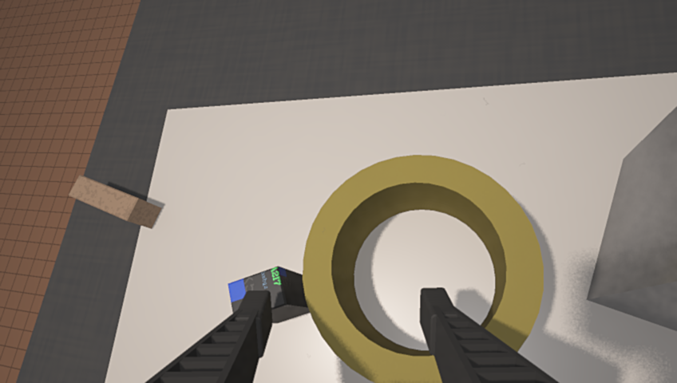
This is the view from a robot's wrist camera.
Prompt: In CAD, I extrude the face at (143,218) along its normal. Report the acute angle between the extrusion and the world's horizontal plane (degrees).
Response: about 0°

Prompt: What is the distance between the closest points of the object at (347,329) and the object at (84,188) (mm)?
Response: about 130 millimetres

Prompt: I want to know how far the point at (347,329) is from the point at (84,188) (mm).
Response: about 211 millimetres

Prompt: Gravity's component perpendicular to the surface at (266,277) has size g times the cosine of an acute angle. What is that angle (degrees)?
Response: about 0°

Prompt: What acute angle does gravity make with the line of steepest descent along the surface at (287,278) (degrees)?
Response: about 0°

